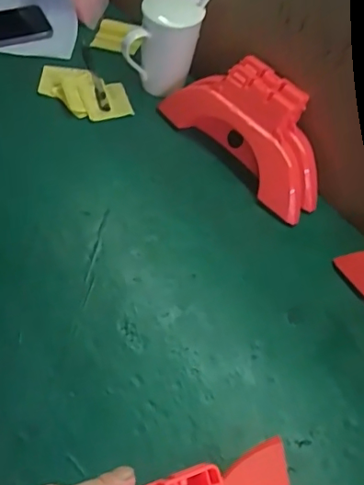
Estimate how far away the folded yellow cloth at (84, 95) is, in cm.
74.0
